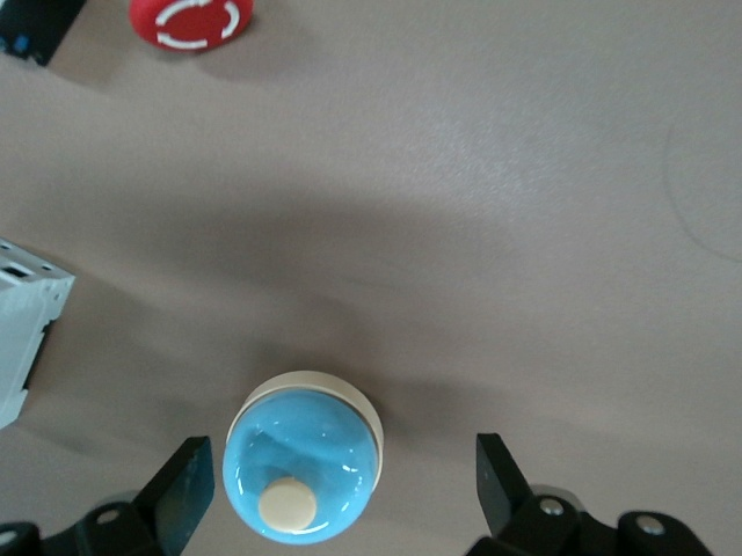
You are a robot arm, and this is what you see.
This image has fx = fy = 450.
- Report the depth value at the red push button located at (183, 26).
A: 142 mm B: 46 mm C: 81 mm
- A: 142 mm
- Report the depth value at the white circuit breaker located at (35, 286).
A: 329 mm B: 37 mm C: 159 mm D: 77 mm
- C: 159 mm
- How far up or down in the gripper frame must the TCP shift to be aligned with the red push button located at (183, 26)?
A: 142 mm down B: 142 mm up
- B: 142 mm up
